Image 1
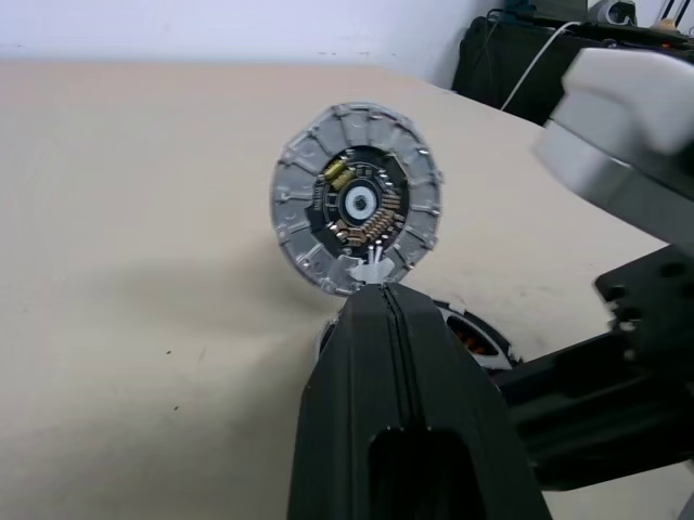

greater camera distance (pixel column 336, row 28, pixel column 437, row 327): pixel column 336, row 28
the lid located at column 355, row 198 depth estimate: 0.16 meters
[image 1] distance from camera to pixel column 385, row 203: 0.16 meters
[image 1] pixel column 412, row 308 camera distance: 0.08 meters
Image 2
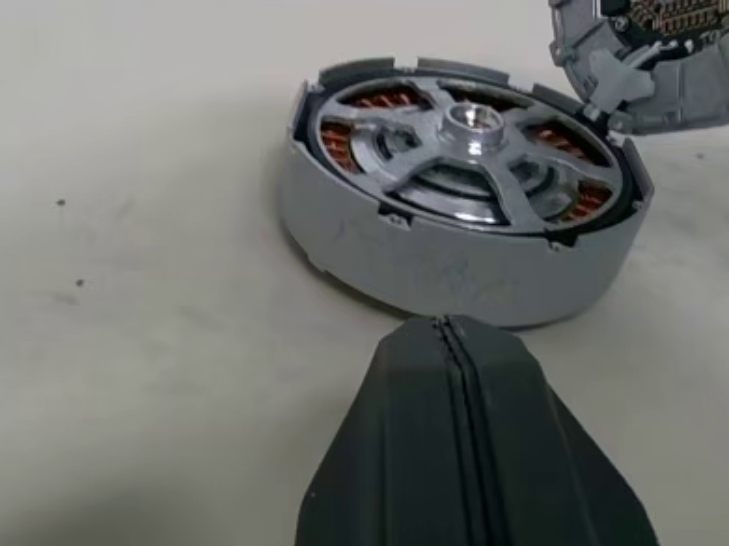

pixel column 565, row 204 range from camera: 0.17 meters
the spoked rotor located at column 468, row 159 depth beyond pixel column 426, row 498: 0.12 meters
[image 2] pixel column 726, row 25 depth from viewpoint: 0.16 meters
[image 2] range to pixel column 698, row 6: 0.17 meters
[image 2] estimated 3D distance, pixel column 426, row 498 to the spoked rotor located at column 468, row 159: 0.13 meters
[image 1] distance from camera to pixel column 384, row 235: 0.16 meters
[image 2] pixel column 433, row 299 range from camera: 0.16 meters
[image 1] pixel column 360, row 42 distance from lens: 0.83 meters
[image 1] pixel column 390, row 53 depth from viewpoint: 0.87 meters
